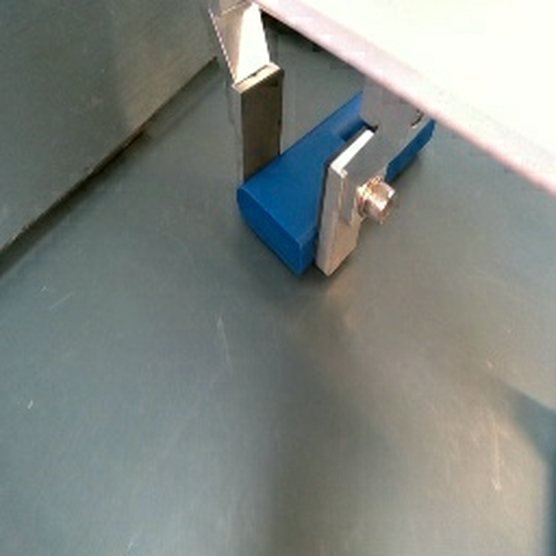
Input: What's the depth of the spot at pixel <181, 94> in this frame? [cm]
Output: The depth of the spot at pixel <181, 94> is 20.3 centimeters.
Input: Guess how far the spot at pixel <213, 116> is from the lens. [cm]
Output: From where the picture was taken, the spot at pixel <213, 116> is about 19.7 centimeters away.
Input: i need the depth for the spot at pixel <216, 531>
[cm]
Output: The spot at pixel <216, 531> appears at a camera distance of 9.9 centimeters.
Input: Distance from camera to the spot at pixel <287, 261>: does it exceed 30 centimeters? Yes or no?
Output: no
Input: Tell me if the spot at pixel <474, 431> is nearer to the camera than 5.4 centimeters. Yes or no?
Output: no
